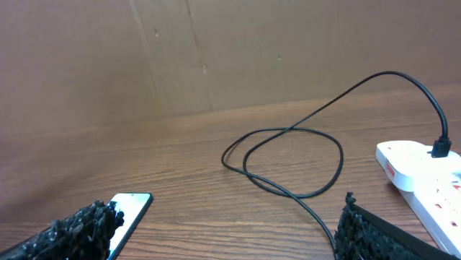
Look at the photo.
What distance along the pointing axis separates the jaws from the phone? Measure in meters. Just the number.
0.217

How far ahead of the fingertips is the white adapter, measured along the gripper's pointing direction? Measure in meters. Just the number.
0.141

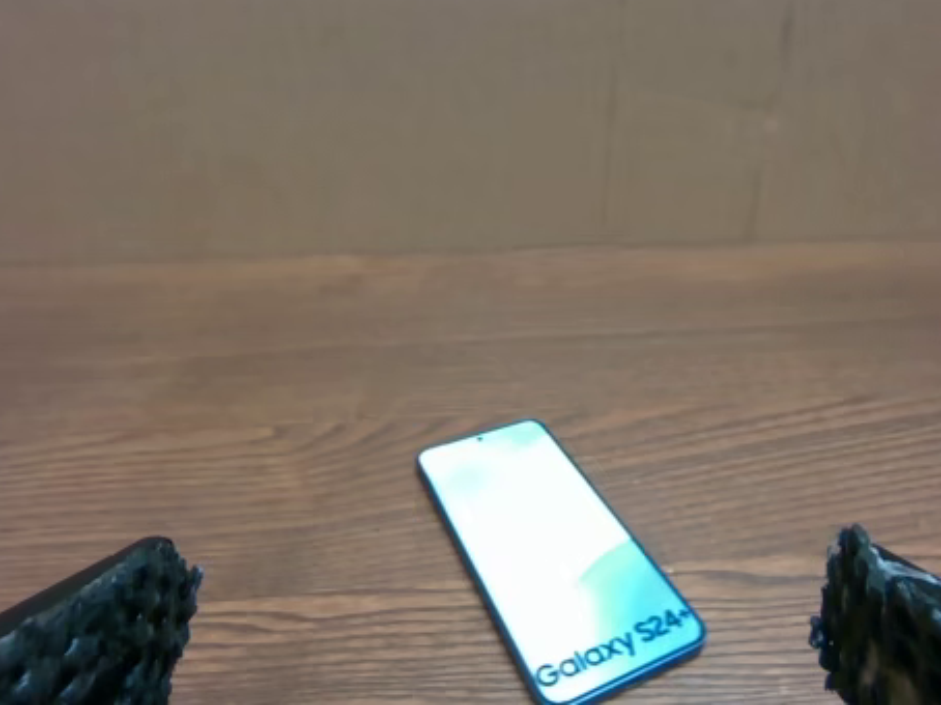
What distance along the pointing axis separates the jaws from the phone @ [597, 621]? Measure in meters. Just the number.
0.124

